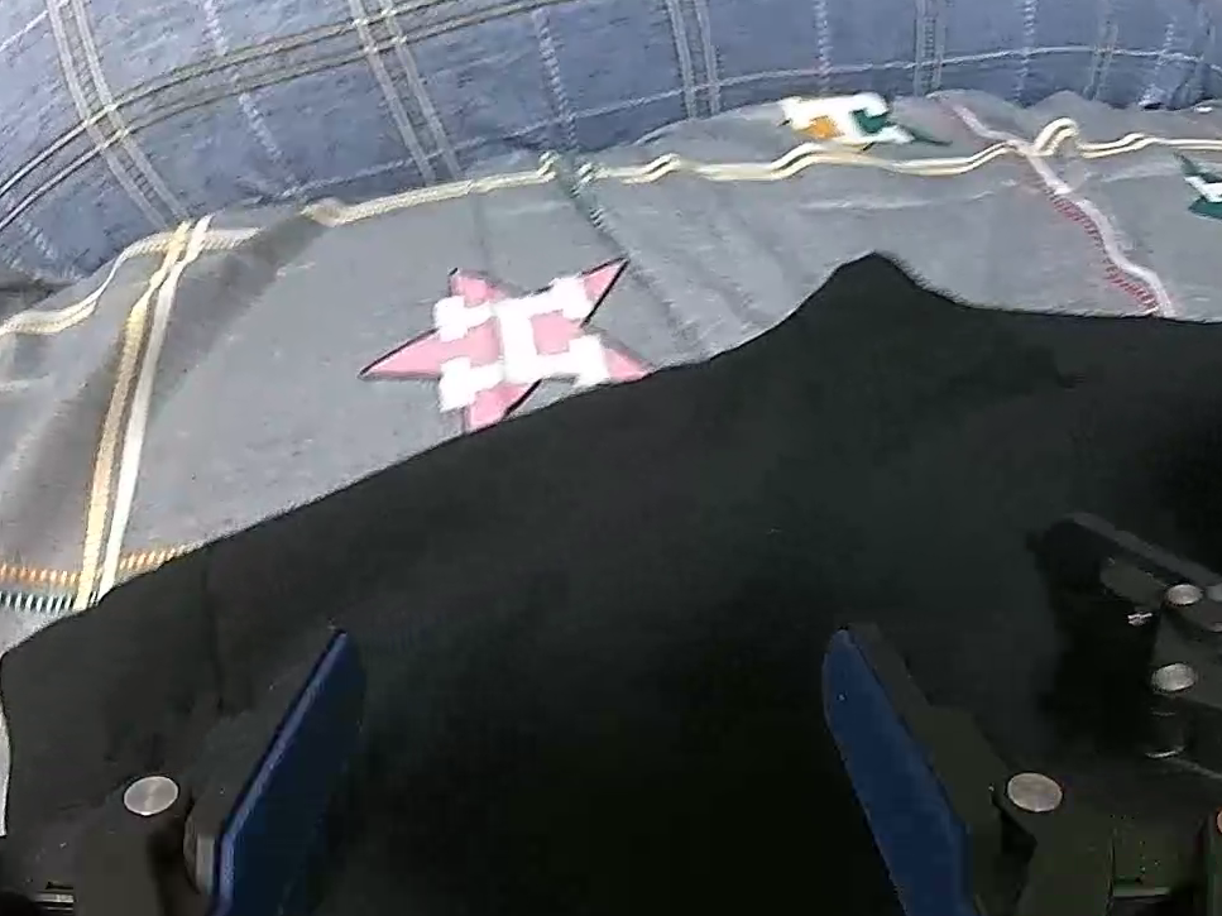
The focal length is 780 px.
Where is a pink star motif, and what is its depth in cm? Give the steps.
Location: (492, 345)
Opposite edges: (362, 373), (585, 324)
Span in pixels = sqrt((585 - 362)^2 + (373 - 324)^2) = 228 px
Physical span ≈ 8.3 cm
Distance = focal length * physical span / span in pixels = 780 * 8.3 / 228 = 28.4 cm
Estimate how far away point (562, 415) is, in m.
0.213
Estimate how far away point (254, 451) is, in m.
0.255
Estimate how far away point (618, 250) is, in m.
0.310
